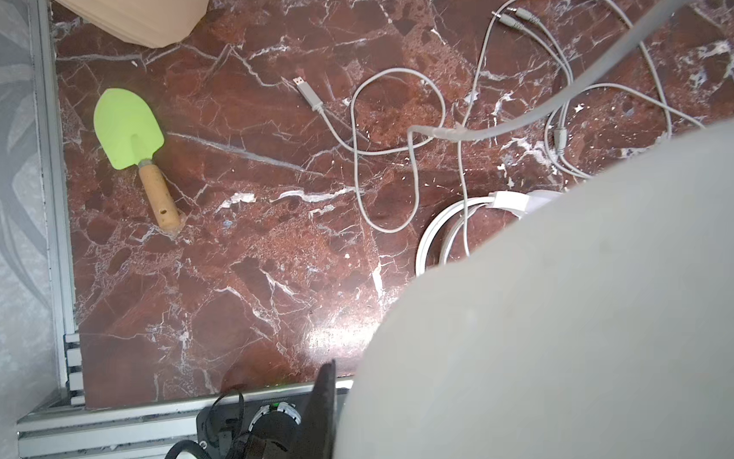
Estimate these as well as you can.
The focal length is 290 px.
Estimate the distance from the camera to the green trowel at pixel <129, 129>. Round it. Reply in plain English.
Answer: It's about 35 cm away.
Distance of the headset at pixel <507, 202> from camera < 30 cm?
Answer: no
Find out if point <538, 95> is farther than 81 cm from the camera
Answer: no
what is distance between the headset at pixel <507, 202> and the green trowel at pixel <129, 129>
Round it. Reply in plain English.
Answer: About 48 cm.
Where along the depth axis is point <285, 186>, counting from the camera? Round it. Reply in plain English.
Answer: 38 cm.
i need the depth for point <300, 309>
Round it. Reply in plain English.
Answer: I'd say 39 cm.
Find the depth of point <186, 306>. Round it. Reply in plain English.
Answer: That's 37 cm.
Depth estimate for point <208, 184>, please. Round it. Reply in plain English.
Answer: Looks like 37 cm.
